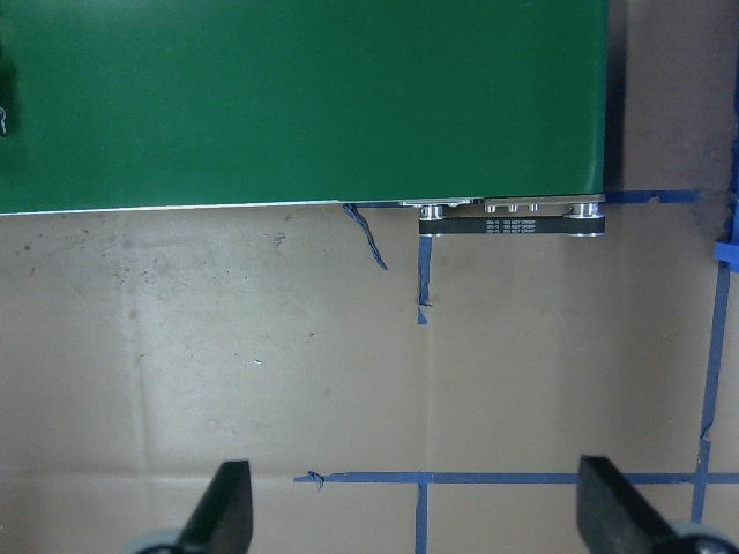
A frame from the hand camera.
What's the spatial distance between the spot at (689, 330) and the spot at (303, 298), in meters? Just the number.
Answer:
0.316
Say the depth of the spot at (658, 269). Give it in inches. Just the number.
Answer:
16.8
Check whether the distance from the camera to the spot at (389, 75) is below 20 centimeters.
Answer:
No.
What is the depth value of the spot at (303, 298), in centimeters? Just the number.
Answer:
44.1
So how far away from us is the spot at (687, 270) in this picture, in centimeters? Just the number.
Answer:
42.5
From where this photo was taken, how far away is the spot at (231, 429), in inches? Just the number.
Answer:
18.4
